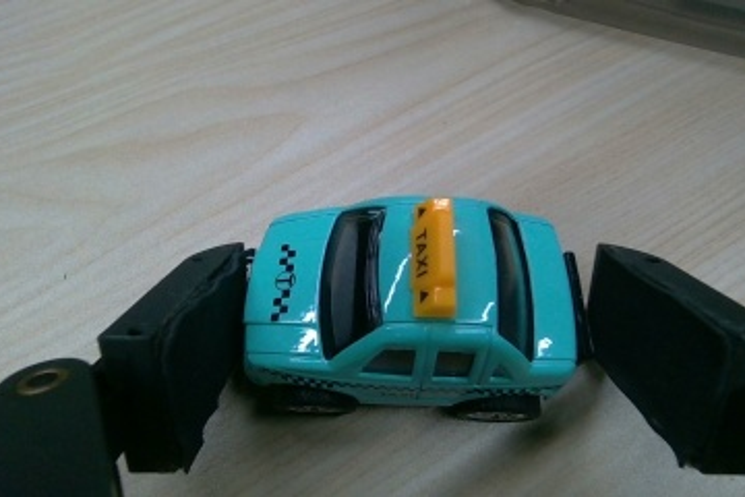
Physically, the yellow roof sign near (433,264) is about 1.8 centimeters in length.
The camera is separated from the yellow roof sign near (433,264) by 6.4 centimeters.
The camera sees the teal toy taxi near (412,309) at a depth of 6.5 centimeters.
